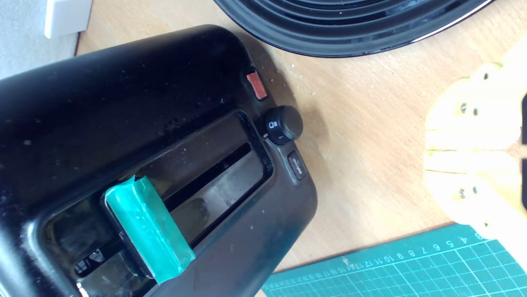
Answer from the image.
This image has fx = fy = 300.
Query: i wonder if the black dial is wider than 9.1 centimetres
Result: No
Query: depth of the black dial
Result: Approximately 28.6 centimetres.
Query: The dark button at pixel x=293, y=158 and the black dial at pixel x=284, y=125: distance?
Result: 4.7 centimetres or so.
